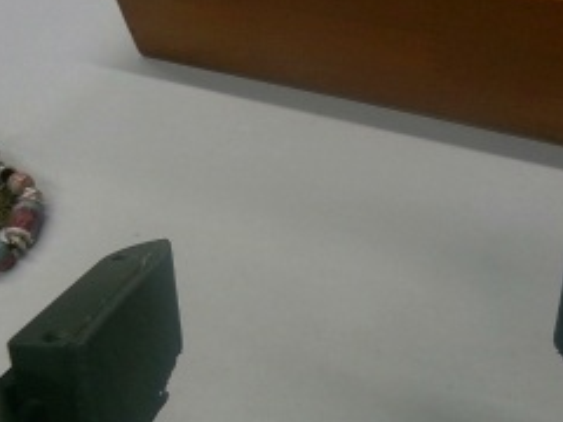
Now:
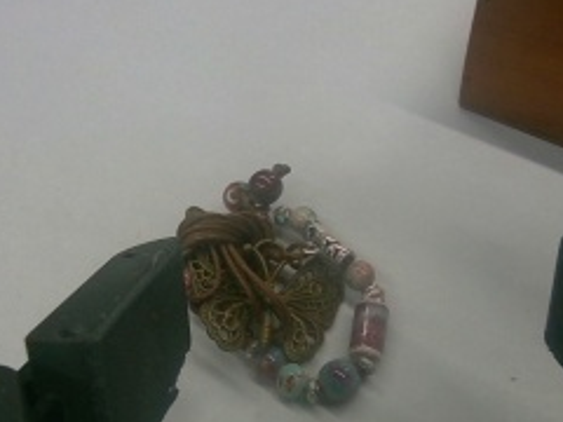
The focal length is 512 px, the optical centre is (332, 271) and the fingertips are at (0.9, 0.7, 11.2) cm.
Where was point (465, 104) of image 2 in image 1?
[144, 52]
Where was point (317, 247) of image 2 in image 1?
out of view
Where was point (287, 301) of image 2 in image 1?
out of view
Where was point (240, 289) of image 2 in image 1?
out of view
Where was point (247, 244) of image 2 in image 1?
out of view
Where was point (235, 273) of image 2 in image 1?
out of view
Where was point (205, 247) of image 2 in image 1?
out of view
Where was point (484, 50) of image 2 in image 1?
[133, 3]
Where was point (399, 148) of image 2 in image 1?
[86, 94]
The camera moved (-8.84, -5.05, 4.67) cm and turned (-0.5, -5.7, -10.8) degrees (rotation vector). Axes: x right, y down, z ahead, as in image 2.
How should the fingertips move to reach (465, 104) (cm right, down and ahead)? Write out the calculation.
Match in image 1: (144, 52)
Lens distortion: small
With the camera's turn undone = (144, 52) rotated by (0.5, 5.7, 10.8) degrees = (242, 27)
Disparity in x = 242 − 465 = -223 px
Pixels from centre = 242 − 332 = -90 px
Depth = (focal length × move right − pixels from centre × move ahead) ÷ disparity = (512 × (-8.84) − (-90) × 4.67) ÷ (-223) = (-4526.08 − (-420.3)) ÷ (-223) = -4105.78 ÷ (-223) = 18.4 cm
Right of the camera = (x − centre x) × depth ÷ focal length = (465 − 332) × 18.4 ÷ 512 = 4.8 cm
Down from the camera = (y − centre y) × depth ÷ focal length = (104 − 271) × 18.4 ÷ 512 = -6.0 cm
Offset = (right, down, depth) − fingertips = (4.8, -6.0, 18.4) − (0.9, 0.7, 11.2) = (3.9, -6.7, 7.2) cm
Would closing now pinch that exact spot? no
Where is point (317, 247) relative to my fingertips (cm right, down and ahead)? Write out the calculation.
Match in image 1: out of view, so can't triangulate
Depth by eye ≈ 13.9 cm
Right of the camera = (x − centre x) × depth ÷ focal length = (317 − 332) × 13.9 ÷ 512 = -0.4 cm
Down from the camera = (y − centre y) × depth ÷ focal length = (247 − 271) × 13.9 ÷ 512 = -0.7 cm
Offset = (right, down, depth) − fingertips = (-0.4, -0.7, 13.9) − (0.9, 0.7, 11.2) = (-1.3, -1.4, 2.7) cm
Would closing now pinch that exact spot? no
